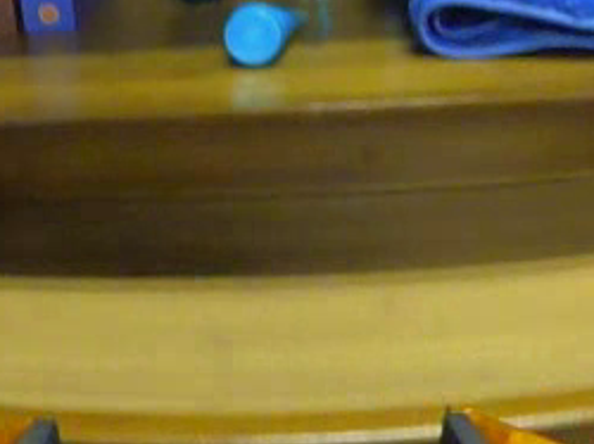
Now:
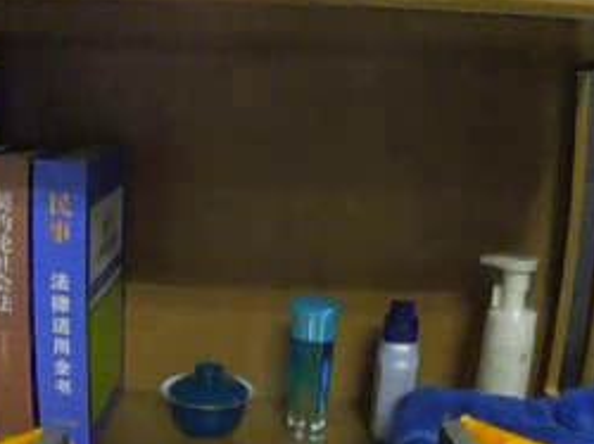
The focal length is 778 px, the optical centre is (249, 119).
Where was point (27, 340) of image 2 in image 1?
out of view
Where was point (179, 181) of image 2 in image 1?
out of view
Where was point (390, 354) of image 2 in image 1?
out of view
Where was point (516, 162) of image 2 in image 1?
out of view
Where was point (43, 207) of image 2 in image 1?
out of view
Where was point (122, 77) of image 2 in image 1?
out of view
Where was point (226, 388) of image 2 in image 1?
out of view
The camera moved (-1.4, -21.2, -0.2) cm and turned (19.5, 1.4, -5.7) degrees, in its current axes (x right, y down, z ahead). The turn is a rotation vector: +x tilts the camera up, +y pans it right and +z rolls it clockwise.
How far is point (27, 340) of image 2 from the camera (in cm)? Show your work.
In image 1: out of view, so can't triangulate
Estimated depth: about 54.7 cm
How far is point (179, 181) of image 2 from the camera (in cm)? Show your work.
In image 1: out of view, so can't triangulate
Estimated depth: about 72.7 cm
